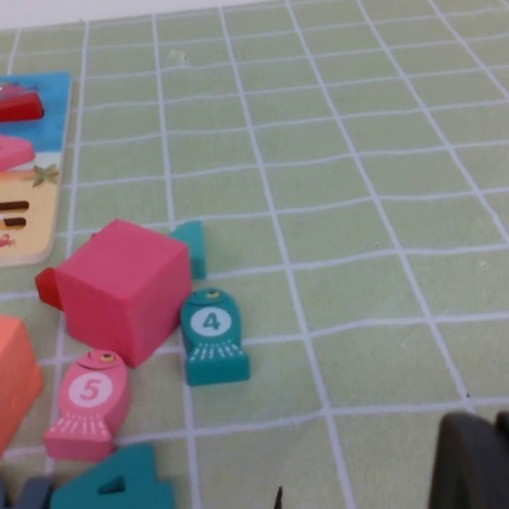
Question: The pink cube at (123,286) less wide than 130 mm? Reply YES or NO.
Answer: YES

